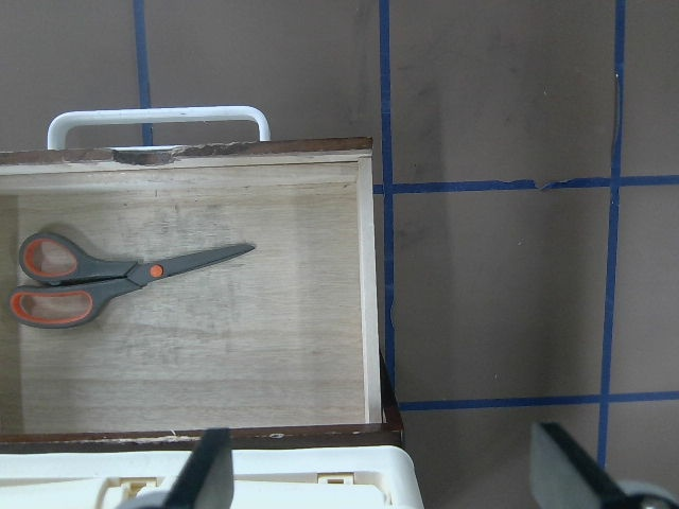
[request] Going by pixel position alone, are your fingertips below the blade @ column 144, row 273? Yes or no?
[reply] Yes.
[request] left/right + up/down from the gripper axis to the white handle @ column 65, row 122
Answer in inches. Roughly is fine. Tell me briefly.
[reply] Shift 9 in to the left and 5 in up.
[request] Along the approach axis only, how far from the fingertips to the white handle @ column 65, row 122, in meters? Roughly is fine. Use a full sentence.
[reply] The forward distance from the fingertips along the tool axis to the white handle @ column 65, row 122 is 0.23 m.
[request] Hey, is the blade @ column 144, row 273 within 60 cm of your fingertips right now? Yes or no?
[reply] yes
